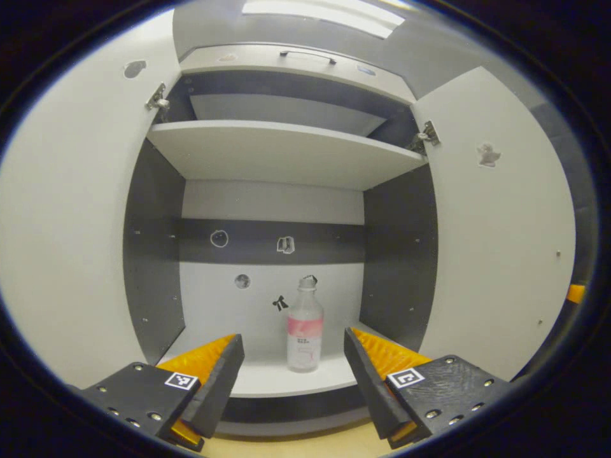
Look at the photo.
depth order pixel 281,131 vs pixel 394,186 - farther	pixel 394,186
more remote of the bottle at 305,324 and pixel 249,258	pixel 249,258
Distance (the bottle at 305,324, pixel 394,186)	37.8 cm
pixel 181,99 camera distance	25.3 cm
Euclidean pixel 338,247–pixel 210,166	37.7 cm
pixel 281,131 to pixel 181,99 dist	22.7 cm
